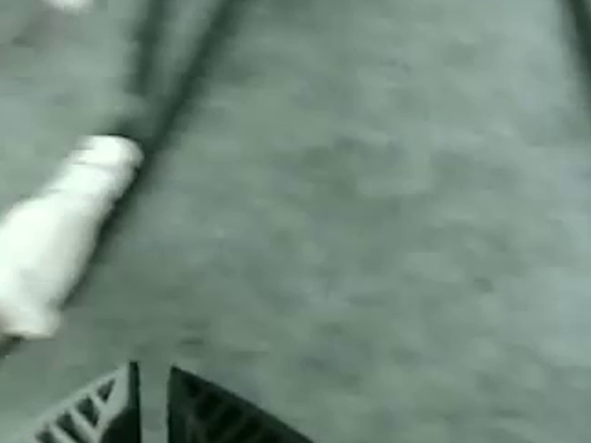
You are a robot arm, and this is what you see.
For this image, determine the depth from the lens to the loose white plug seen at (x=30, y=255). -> Somewhere near 0.121 m.
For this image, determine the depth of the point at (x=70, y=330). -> Somewhere near 0.133 m.
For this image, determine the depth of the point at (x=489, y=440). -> Somewhere near 0.142 m.
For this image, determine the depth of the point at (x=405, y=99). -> Somewhere near 0.150 m.
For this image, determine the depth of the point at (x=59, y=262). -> Somewhere near 0.123 m.
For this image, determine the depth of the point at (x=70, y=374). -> Somewhere near 0.132 m.
